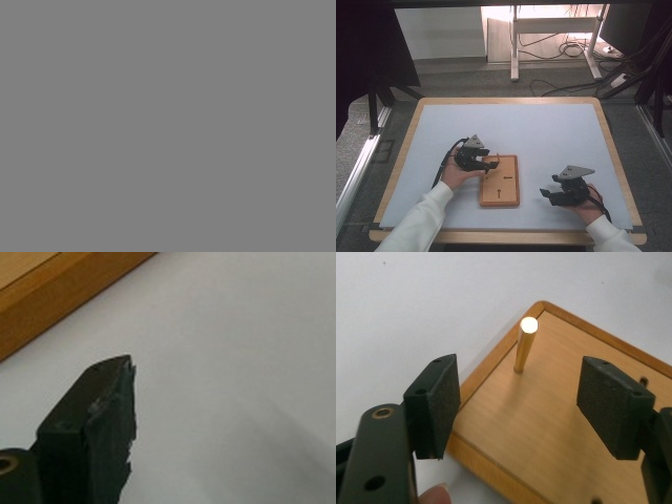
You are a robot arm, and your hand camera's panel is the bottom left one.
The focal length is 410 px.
[request] So how far away from us is the spot at column 66, row 355 in this picture? Answer in centimeters.
[reply] 15.9
[request] Which lies at a shorter distance from the camera: the spot at column 306, row 461 or the spot at column 267, row 288?
[reply] spot at column 306, row 461
[request] Let me know the depth of the spot at column 284, row 337. Answer in centimeters.
[reply] 14.8
